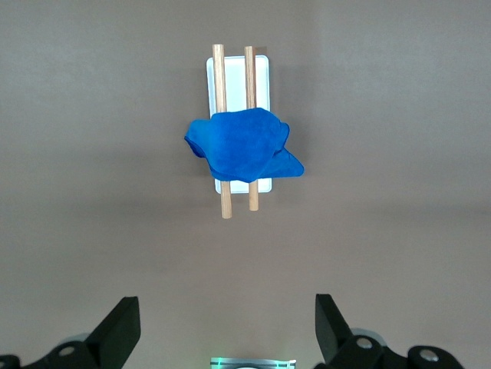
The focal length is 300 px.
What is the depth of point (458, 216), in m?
0.57
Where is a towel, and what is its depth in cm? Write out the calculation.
Position in the image: (241, 144)
Endpoints: (238, 111), (248, 182)
Span in pixels = √((248 - 238)² + (182 - 111)²) = 72 px
Real span ≈ 9.9 cm
Distance from the camera = focal length × real span / span in pixels = 300 × 9.9 / 72 = 41.2 cm
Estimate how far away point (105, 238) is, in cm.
60.1
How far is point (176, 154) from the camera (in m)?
0.55
